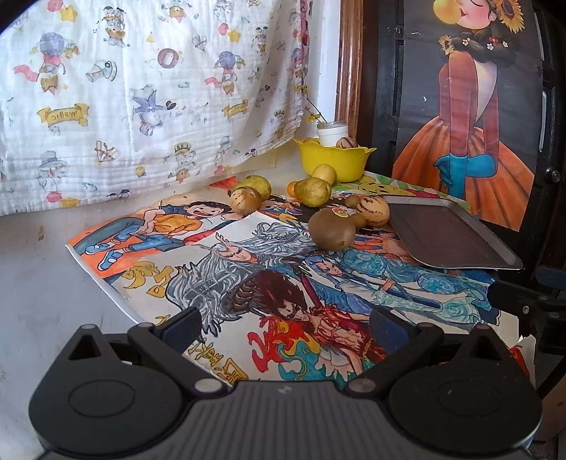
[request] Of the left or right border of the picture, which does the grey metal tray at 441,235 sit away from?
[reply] left
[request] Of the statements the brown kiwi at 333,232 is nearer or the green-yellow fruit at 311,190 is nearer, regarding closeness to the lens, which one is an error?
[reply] the green-yellow fruit is nearer
